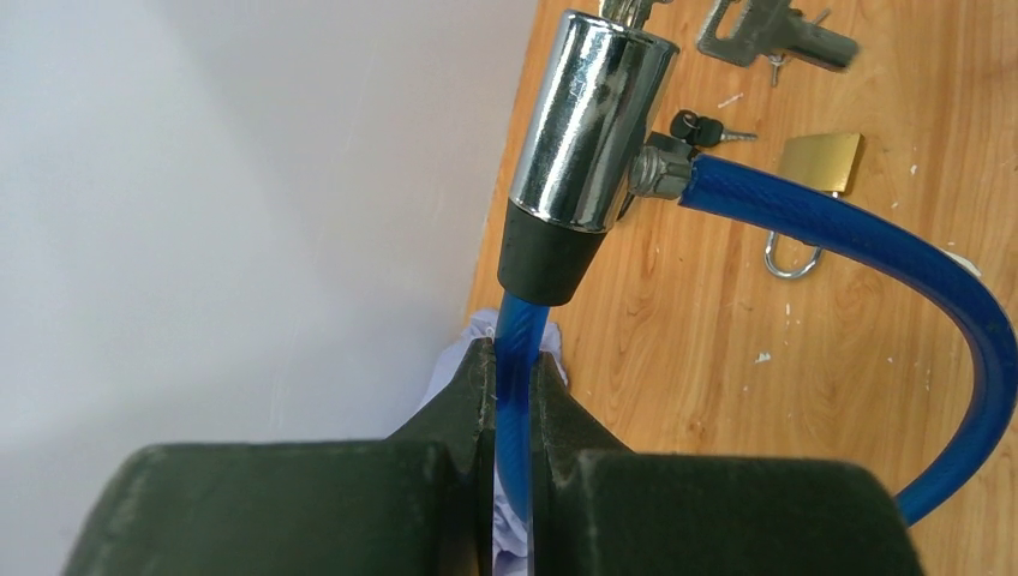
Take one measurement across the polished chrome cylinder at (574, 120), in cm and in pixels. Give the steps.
Actual size ≈ 2.3 cm
Opposite edges: (534, 108), (643, 141)
Apparent size = √((643 - 534)² + (141 - 108)²) = 114 px
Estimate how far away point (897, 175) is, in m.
0.363
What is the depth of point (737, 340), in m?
0.429
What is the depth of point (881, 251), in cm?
12.8
